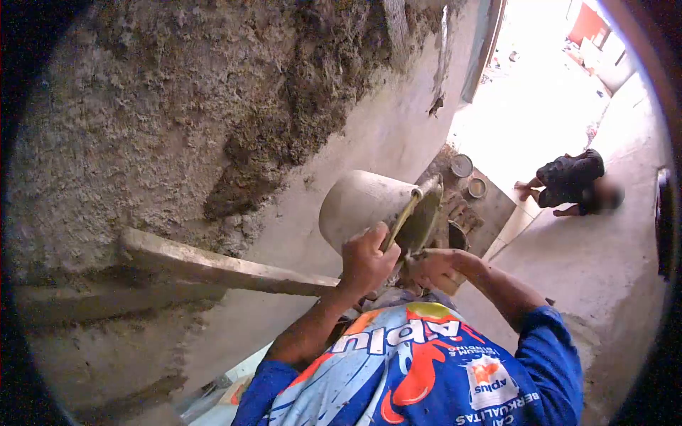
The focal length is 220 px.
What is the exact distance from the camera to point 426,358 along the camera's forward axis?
0.695 ft

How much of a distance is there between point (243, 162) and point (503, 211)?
2305 millimetres

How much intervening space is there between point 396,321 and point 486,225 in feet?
6.889

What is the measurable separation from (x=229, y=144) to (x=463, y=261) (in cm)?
49.1

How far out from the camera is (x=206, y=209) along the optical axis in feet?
1.284

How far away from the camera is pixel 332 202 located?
453mm

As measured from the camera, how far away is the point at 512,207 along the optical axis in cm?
170.9

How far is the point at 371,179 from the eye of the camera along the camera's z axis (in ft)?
1.435

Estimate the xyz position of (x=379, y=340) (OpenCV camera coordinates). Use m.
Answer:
(0.061, 0.176, 0.298)

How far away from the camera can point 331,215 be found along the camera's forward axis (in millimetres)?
452

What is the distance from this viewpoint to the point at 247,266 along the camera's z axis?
43.7 centimetres

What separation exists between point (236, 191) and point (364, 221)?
0.269 meters

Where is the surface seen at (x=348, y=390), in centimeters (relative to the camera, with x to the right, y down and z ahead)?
(1.1, 18.4, 19.1)

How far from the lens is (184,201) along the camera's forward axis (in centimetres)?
32.7

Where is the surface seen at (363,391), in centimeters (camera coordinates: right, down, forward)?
(2.6, 18.0, 18.5)

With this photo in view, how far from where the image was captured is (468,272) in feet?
1.215
